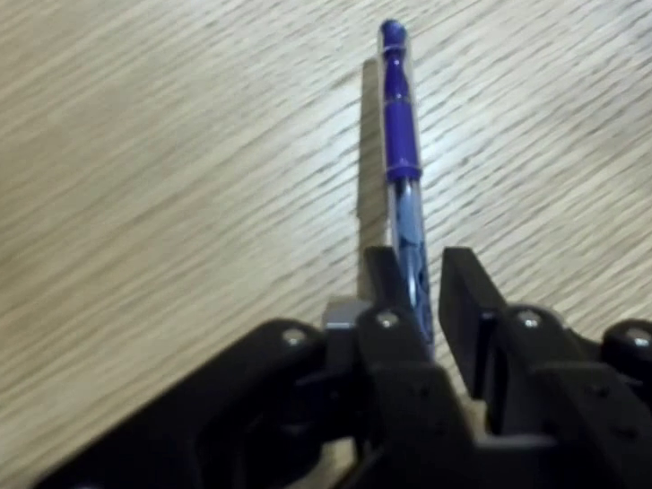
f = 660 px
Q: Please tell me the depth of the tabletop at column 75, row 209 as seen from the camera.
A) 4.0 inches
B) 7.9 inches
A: B
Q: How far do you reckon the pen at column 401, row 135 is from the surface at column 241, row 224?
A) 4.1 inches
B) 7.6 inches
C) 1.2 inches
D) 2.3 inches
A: D
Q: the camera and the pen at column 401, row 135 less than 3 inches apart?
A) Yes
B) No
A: B
